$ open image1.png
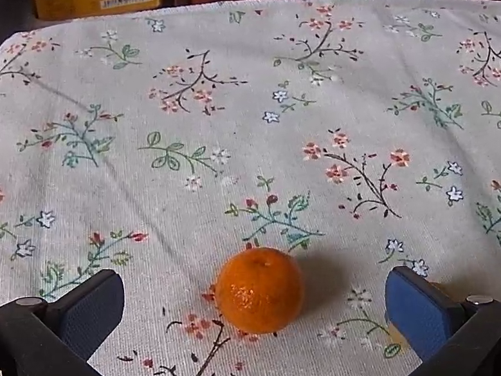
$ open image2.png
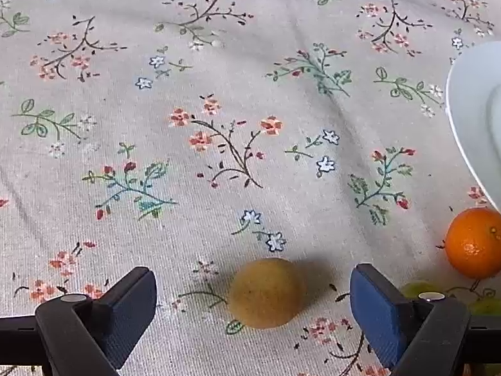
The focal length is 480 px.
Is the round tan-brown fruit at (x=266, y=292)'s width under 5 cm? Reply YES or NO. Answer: YES
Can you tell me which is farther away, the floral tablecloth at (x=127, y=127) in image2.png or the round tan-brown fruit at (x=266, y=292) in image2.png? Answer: The floral tablecloth
